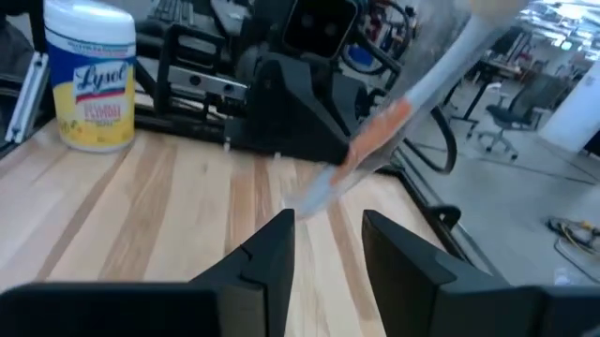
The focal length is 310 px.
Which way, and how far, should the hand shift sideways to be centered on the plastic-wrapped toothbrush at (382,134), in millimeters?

Roughly 21 millimeters right for the plastic-wrapped toothbrush at (382,134).

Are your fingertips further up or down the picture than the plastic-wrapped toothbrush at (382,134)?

The fingertips are further down in the picture.

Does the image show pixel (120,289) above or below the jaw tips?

Pixel (120,289) appears below the jaw tips in the image.

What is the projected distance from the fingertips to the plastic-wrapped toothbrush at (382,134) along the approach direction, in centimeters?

Around 2.1 centimeters to go.

